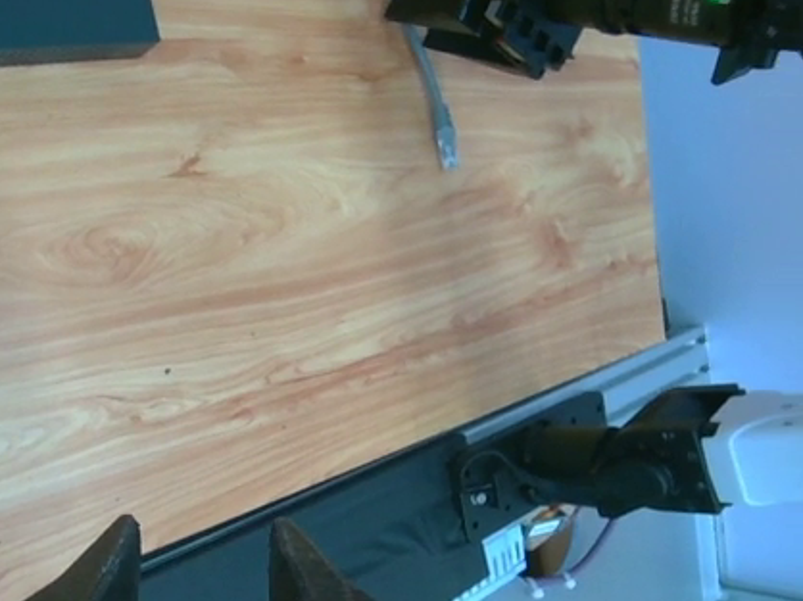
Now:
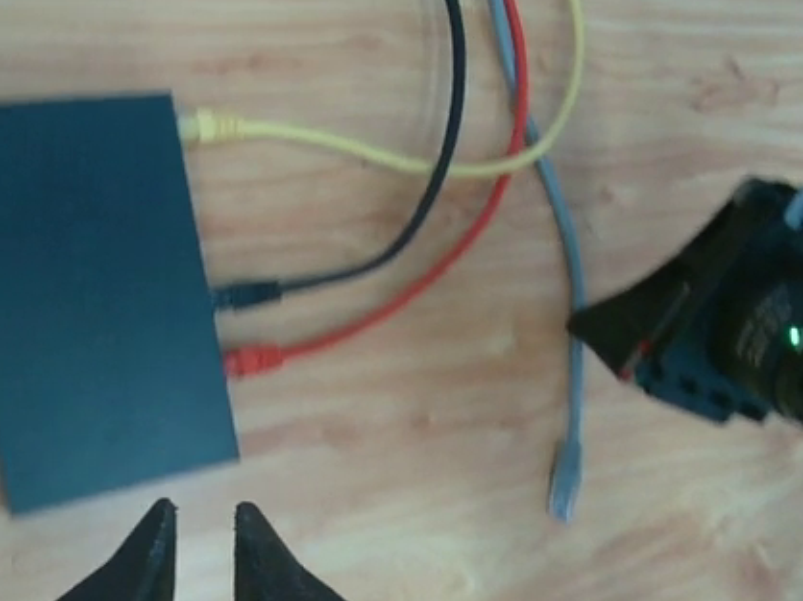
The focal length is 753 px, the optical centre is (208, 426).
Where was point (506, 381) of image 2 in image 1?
[362, 40]
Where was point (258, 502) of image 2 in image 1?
[171, 103]
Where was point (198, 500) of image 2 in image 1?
[123, 92]
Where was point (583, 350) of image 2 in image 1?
[414, 28]
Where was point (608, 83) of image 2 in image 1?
out of view
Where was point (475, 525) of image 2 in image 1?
[345, 158]
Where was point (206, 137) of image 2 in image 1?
out of view
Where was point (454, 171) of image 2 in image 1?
out of view
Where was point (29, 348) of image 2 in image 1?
out of view
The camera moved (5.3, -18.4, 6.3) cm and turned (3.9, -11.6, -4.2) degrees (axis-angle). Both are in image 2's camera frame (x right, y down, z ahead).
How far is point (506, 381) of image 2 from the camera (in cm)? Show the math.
Same point in image 1: (362, 40)
Lens distortion: small
With the camera's turn undone = (362, 40) rotated by (-3.9, 11.6, 4.2) degrees = (550, 97)
Shift in y = 97 − 381 = -284 px
Pixels from centre = 97 − 426 = -329 px
Depth = (focal length × move down − pixels from centre × move ahead) ÷ shift = (753 × (-18.4) − (-329) × 6.3) ÷ (-284) = (-13855.2 − (-2072.7)) ÷ (-284) = -11782.5 ÷ (-284) = 41.5 cm
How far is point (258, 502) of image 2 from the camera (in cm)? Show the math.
Same point in image 1: (171, 103)
Lens distortion: small
With the camera's turn undone = (171, 103) rotated by (-3.9, 11.6, 4.2) degrees = (345, 162)
Shift in y = 162 − 502 = -340 px
Pixels from centre = 162 − 426 = -264 px
Depth = (focal length × move down − pixels from centre × move ahead) ÷ shift = (753 × (-18.4) − (-264) × 6.3) ÷ (-340) = (-13855.2 − (-1663.2)) ÷ (-340) = -12192 ÷ (-340) = 35.9 cm
